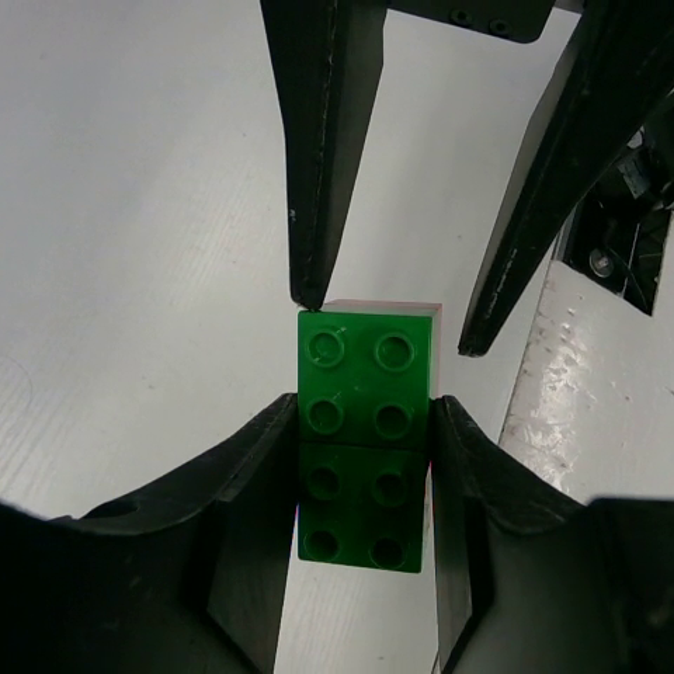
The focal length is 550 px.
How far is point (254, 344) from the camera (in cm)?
39.0
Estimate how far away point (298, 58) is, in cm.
9.1
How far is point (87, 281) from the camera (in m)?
0.36
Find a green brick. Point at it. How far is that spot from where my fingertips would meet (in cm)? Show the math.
Where the fingertips would meet: at (362, 407), depth ≈ 14.9 cm
Green brick: at (364, 492), depth ≈ 12.7 cm
Ahead = object depth - fingertip depth = 12.7 - 14.9 = -2.2 cm
Right of the fingertips ≈ 0.1 cm
Down from the fingertips ≈ 1.7 cm
Distance = sqrt(ahead^2 + right^2 + down^2) = sqrt((-2.2)^2 + 0.1^2 + 1.7^2) = 2.8 cm
